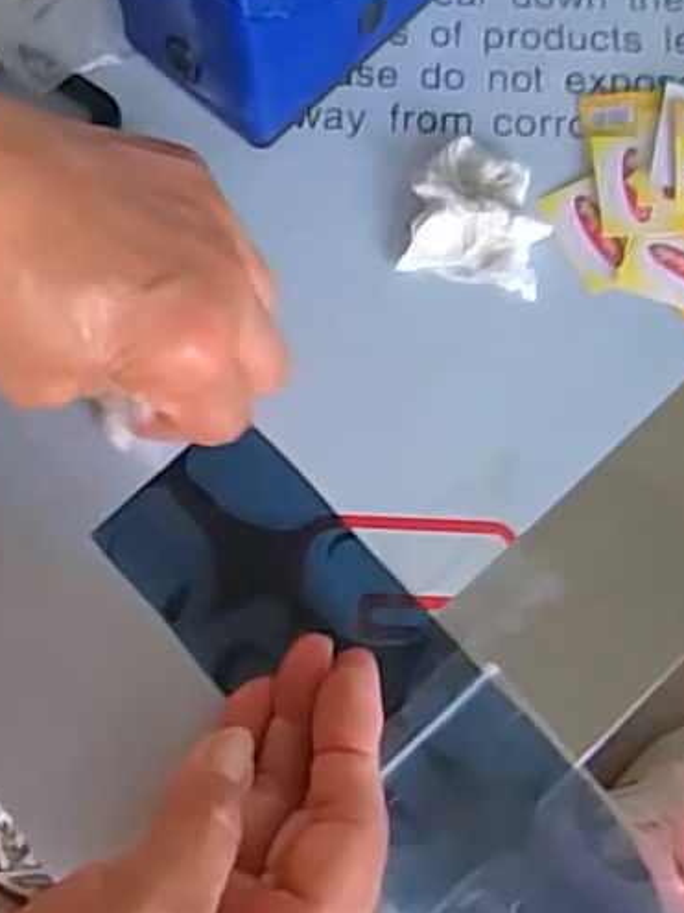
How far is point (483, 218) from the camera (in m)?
0.34
